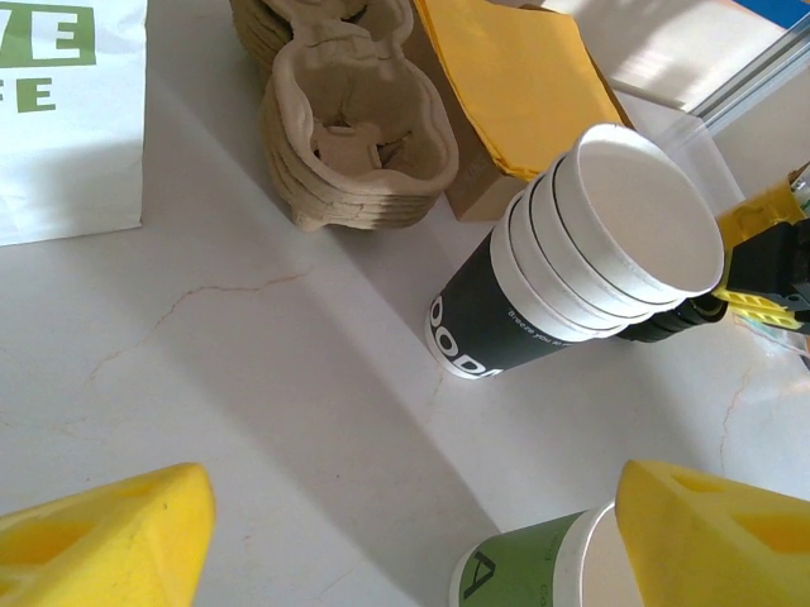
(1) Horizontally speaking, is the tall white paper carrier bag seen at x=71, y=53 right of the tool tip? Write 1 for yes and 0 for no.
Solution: 0
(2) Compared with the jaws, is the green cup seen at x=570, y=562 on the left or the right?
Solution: right
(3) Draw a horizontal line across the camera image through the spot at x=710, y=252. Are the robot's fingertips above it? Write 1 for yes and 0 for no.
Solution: 0
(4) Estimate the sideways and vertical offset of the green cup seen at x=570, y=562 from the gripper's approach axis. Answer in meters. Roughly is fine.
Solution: right: 0.06 meters, then down: 0.09 meters
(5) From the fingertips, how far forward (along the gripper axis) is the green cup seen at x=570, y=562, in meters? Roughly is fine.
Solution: 0.05 meters
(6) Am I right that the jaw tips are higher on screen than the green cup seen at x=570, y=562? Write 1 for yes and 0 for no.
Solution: 1
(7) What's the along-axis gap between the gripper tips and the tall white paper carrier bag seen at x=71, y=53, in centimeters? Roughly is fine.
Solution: 11 centimeters
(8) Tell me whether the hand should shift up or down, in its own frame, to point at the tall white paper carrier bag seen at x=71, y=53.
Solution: up
